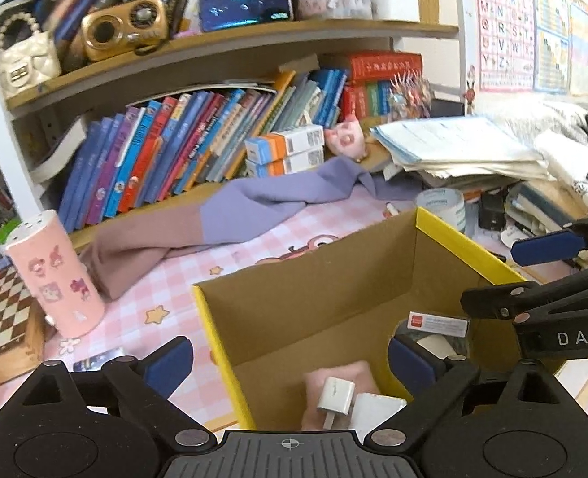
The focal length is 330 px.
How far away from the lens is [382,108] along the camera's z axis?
2.622ft

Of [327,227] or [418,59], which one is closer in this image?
[327,227]

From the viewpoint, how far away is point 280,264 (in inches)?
11.69

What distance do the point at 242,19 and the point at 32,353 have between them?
1.980 ft

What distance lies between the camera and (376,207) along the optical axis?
1.942ft

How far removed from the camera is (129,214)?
23.44 inches

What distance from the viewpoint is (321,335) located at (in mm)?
361

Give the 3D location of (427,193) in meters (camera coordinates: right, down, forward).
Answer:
(0.221, -0.077, 0.522)

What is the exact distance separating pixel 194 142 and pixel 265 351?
430 mm

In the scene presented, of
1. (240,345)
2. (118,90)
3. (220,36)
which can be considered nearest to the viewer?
(240,345)

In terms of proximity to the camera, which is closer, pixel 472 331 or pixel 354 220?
pixel 472 331

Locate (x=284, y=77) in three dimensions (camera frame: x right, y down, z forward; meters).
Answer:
(-0.019, -0.327, 0.623)

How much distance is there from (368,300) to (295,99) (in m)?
0.454

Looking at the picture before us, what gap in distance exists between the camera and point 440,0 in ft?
2.049

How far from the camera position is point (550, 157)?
16.54 inches

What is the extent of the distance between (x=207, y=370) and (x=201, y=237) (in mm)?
235

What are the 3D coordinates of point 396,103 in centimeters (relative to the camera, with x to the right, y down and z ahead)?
(22.5, -30.1, 67.2)

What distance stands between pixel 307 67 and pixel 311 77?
2.7 centimetres

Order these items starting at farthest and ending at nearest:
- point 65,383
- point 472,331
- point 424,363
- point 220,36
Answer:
point 220,36 → point 472,331 → point 424,363 → point 65,383

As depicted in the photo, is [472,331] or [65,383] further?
[472,331]

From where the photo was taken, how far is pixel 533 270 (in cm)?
39.9

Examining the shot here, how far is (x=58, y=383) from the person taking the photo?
68 millimetres

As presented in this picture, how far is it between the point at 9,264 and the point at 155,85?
491mm
